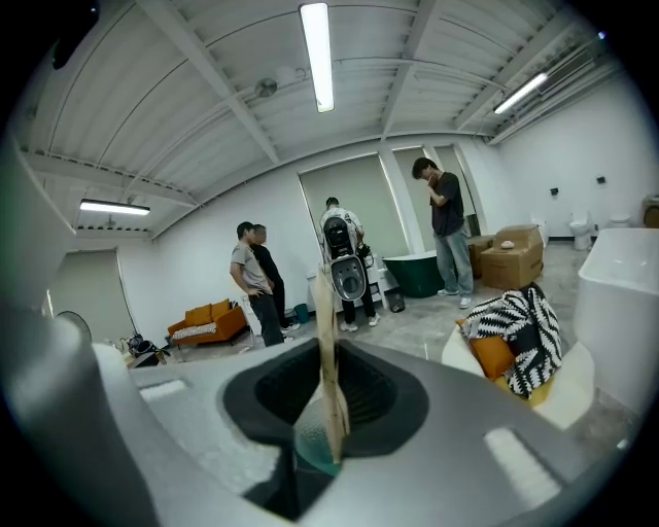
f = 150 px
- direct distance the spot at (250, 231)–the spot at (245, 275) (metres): 0.52
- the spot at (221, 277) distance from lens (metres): 2.73
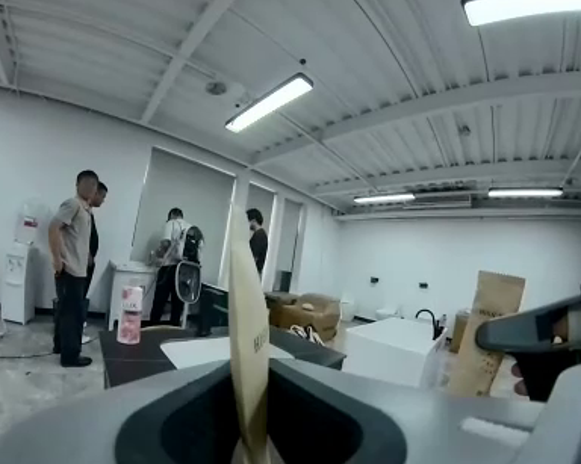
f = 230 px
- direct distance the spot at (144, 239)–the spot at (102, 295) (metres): 0.99
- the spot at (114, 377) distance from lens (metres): 0.36
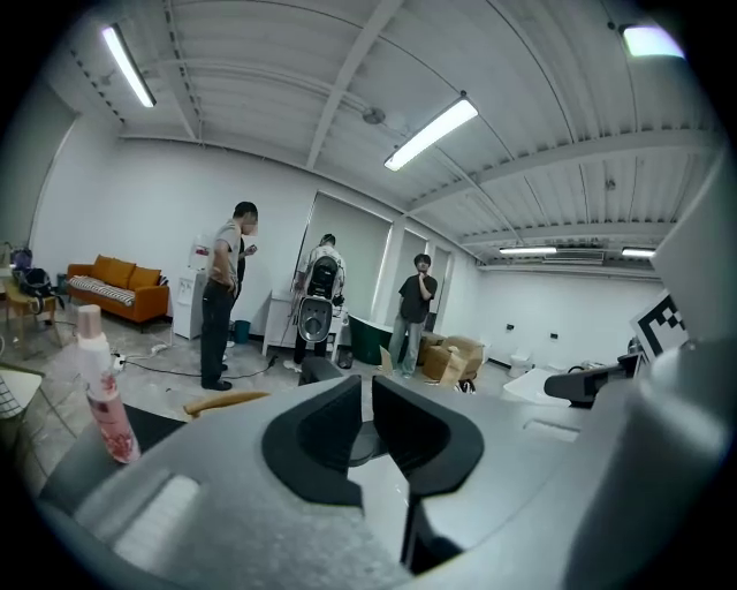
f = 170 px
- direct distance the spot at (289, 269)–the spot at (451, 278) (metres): 3.76
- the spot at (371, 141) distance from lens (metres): 1.80
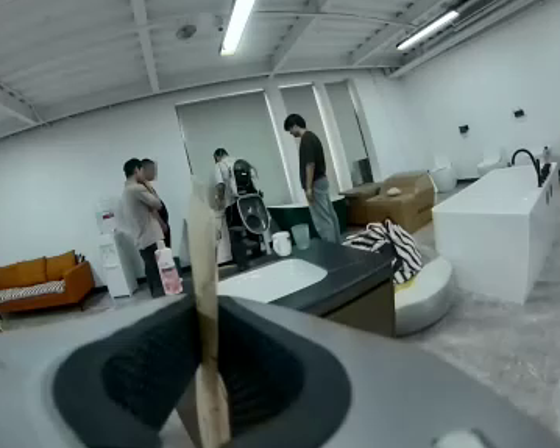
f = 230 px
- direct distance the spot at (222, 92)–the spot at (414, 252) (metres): 3.39
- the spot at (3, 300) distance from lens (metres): 1.75
